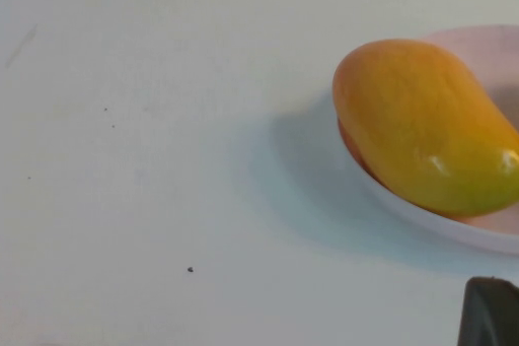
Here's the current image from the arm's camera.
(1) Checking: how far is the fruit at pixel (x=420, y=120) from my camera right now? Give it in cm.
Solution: 27.0 cm
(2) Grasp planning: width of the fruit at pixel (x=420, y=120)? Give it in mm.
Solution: 62 mm
